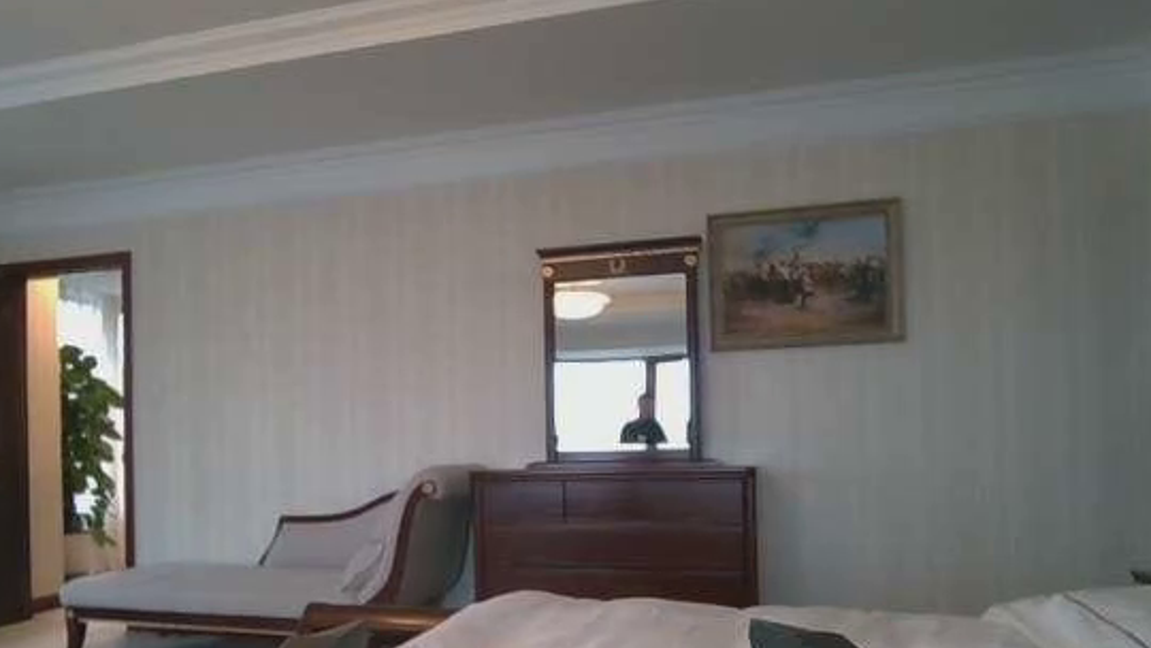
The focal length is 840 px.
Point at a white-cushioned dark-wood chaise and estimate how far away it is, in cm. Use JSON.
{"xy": [391, 551], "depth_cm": 331.8}
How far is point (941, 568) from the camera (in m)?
3.417
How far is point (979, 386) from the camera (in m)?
3.385
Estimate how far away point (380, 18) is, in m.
3.018
